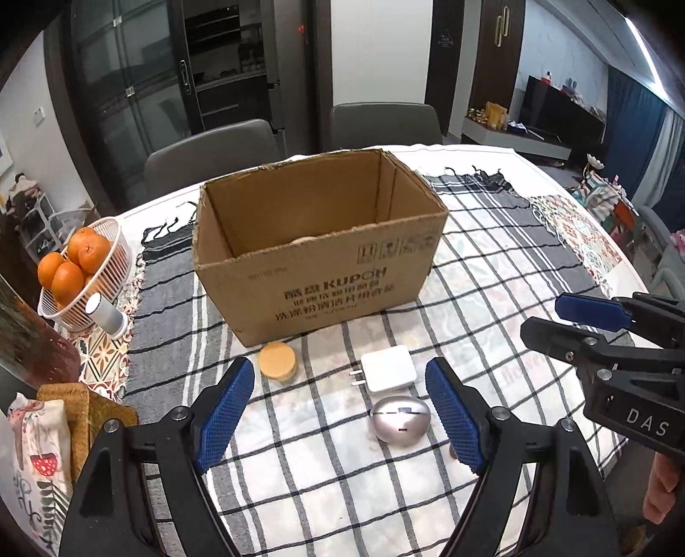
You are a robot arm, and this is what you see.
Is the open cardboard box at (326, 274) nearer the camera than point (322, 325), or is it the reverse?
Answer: the open cardboard box at (326, 274)
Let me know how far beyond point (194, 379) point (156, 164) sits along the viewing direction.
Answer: 22.1 cm
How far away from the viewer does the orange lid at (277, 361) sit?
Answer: 25.6 cm
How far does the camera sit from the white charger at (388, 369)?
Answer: 26.6 cm
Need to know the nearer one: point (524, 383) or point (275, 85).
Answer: point (524, 383)
